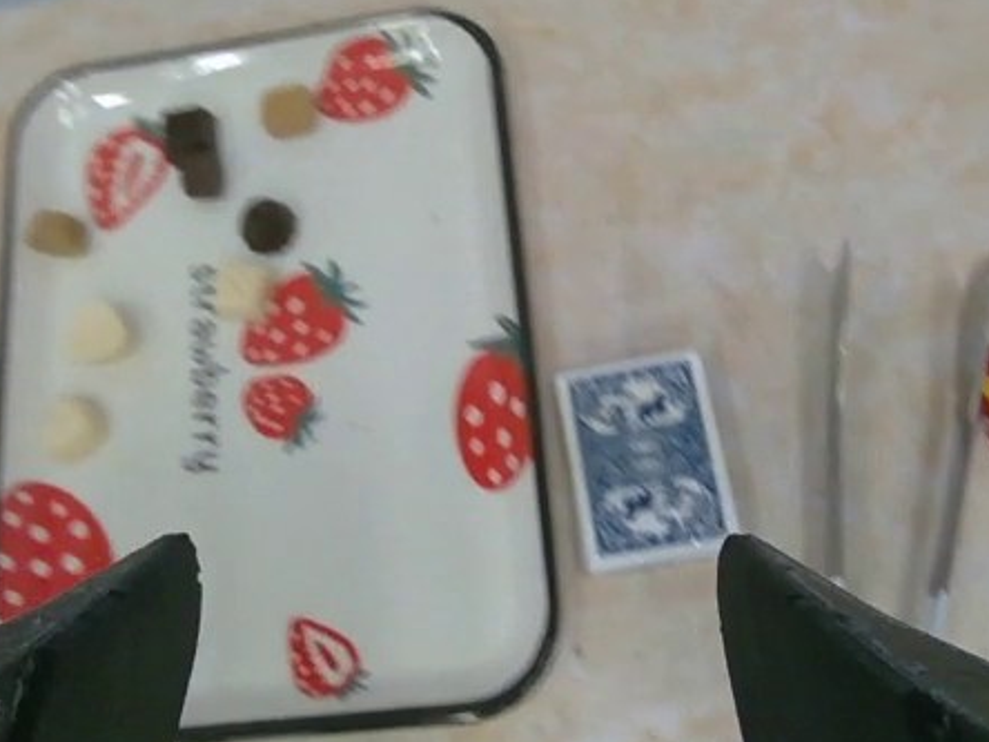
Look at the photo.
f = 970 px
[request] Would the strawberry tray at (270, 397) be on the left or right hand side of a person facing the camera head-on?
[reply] right
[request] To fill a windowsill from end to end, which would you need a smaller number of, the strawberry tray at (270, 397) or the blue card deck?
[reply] the strawberry tray
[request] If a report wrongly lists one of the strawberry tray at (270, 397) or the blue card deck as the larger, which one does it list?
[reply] the blue card deck
